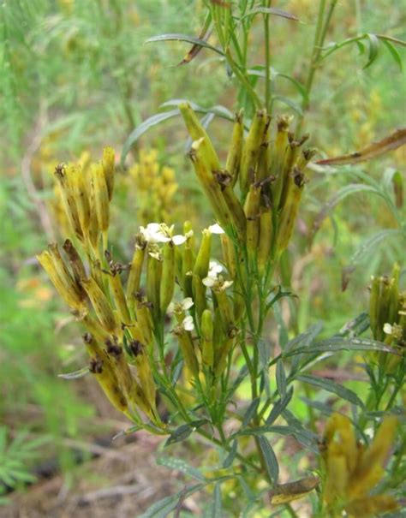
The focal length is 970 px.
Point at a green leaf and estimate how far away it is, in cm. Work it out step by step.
Pixel: (341, 346)
Edge pixels: (283, 353), (397, 351)
Apparent size = sqrt((397 - 283)^2 + (353 - 351)^2) = 114 px
Physical size: about 1.5 cm
Depth = focal length * physical size / apparent size = 970 * 1.5 / 114 = 12.8 cm
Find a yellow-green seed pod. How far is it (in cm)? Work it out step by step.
Pixel: (210, 182)
Edge pixels: (194, 140), (227, 228)
Apparent size = sqrt((227 - 194)^2 + (228 - 140)^2) = 94 px
Physical size: about 1.2 cm
Depth = focal length * physical size / apparent size = 970 * 1.2 / 94 = 12.4 cm
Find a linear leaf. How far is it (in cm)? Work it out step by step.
Pixel: (185, 39)
Edge pixels: (148, 38), (222, 50)
Apparent size = sqrt((222 - 148)^2 + (50 - 38)^2) = 75 px
Physical size: about 1.0 cm
Depth = focal length * physical size / apparent size = 970 * 1.0 / 75 = 12.9 cm
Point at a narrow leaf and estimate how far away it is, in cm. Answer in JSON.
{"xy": [331, 388], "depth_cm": 13.6}
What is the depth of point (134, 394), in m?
0.125
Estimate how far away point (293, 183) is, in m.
0.125
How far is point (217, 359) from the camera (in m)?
0.129
